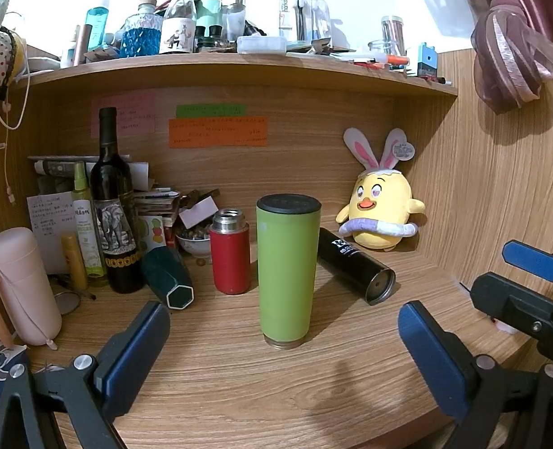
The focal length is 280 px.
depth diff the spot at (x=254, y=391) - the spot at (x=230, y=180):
-13.1 inches.
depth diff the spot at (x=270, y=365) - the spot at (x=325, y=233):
-9.1 inches.
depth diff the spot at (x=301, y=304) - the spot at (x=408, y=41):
-9.8 inches.
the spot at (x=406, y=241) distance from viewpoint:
24.3 inches.
